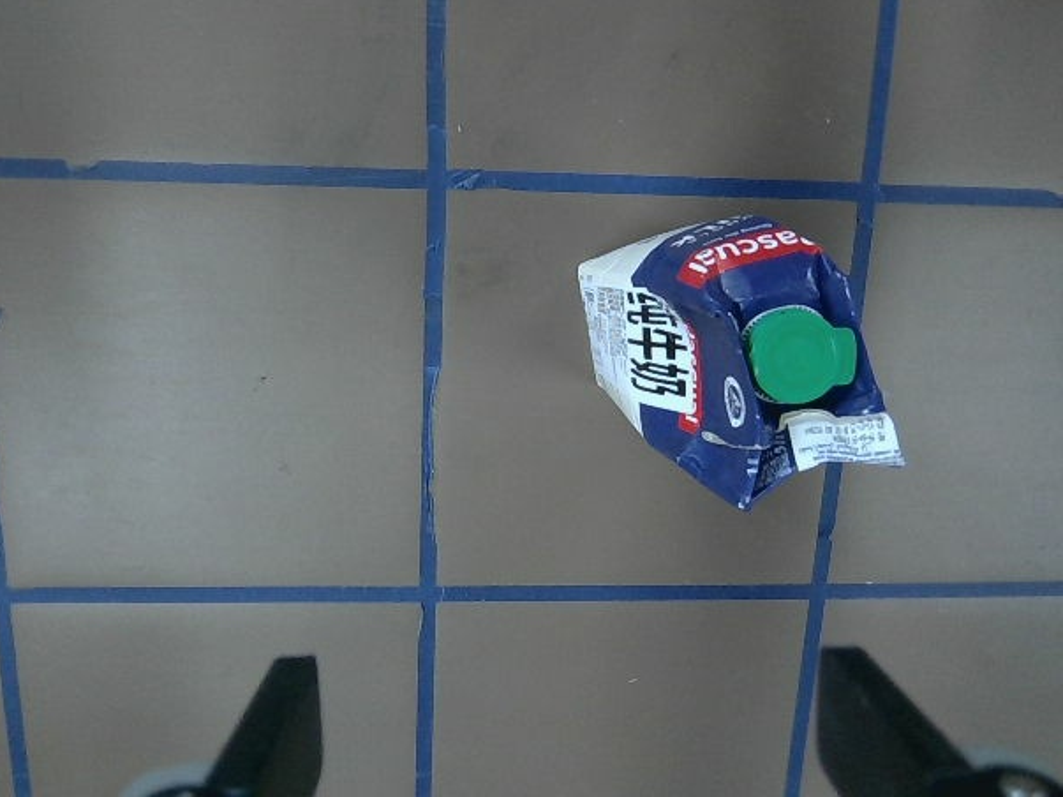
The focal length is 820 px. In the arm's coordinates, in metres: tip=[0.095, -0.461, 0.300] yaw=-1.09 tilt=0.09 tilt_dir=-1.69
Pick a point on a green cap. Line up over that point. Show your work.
Green cap: pixel (799, 357)
Where the gripper would land: (489, 400)
Error right in the image ≈ 0.093 m
Error up in the image ≈ 0.044 m
Image right, in the arm's axes = (cos(yaw), sin(yaw)) = (cos(-1.09), sin(-1.09)) = (0.462, -0.887)
Image up, in the arm's axes = (-sin(yaw), cos(yaw)) = (0.887, 0.462)
Move = error right · image right + error up · image up = 0.093 · (0.462, -0.887) + 0.044 · (0.887, 0.462) = (0.082, -0.062) m
New position = tip + move = (0.095, -0.461) + (0.082, -0.062) = (0.177, -0.523) m
Length of the move = √(0.082² + (-0.062)²) = 0.103 m
Lined up before the move (within 0.02 m)? 0.103 ≥ 0.02, so no
